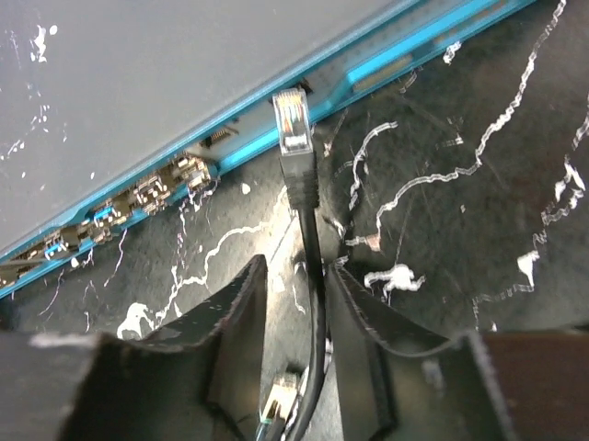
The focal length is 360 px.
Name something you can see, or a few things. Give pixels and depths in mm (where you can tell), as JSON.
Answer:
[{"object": "switch", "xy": [138, 92], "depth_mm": 144}, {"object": "black cable", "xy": [311, 230]}, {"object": "desk", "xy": [460, 211], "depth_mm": 142}, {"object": "plug", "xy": [294, 119], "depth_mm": 120}]

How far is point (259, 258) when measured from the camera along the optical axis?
151mm

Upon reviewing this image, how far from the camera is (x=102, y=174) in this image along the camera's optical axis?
0.497ft

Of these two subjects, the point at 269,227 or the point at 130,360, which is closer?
the point at 130,360

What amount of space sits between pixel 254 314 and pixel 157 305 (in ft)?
0.38

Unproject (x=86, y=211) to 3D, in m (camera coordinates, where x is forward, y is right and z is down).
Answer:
(0.163, -0.096, -0.006)

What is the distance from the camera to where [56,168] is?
0.530ft

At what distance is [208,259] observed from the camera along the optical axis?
18.4 cm

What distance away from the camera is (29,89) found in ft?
0.55

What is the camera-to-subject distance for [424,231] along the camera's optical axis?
0.482 feet

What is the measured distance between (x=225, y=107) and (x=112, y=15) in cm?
7.1

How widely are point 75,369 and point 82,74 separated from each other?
164 mm

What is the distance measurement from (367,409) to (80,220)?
0.15 m

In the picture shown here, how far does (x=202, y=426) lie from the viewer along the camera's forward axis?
0.190 feet

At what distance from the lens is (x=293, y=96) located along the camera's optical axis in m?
0.12

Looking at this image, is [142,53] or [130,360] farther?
[142,53]

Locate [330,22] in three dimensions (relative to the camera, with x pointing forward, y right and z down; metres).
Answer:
(0.115, 0.010, -0.065)
